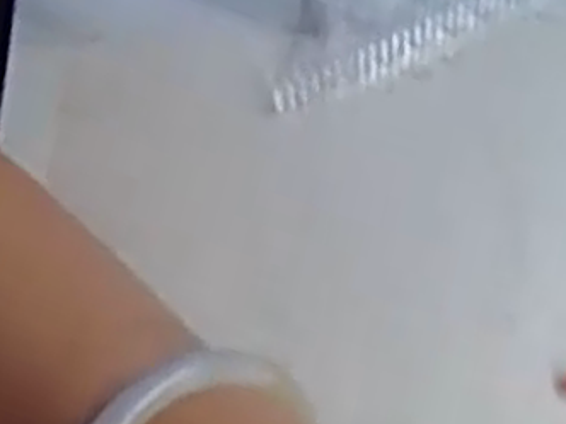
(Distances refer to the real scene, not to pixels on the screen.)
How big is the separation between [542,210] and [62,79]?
0.19m

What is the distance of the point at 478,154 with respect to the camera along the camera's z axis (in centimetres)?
45.9

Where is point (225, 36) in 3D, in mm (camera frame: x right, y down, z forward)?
(-22, -68, 505)

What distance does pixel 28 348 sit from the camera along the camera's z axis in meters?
0.31

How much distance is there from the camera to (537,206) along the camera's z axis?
0.45 metres

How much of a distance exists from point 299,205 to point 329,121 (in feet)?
0.12

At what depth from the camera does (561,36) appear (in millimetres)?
490

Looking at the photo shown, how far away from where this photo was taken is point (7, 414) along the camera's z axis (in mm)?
300

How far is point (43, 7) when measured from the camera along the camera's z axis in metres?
0.52

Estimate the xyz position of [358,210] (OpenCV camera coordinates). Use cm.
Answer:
(2.7, -0.1, 45.4)

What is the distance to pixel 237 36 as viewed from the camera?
50.5 cm

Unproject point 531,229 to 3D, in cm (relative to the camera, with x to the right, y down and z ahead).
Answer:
(8.5, 0.6, 44.0)

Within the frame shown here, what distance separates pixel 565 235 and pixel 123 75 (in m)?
0.18

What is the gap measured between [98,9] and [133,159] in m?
0.07

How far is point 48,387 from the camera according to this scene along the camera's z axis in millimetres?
299

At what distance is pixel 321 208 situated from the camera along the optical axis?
456 millimetres
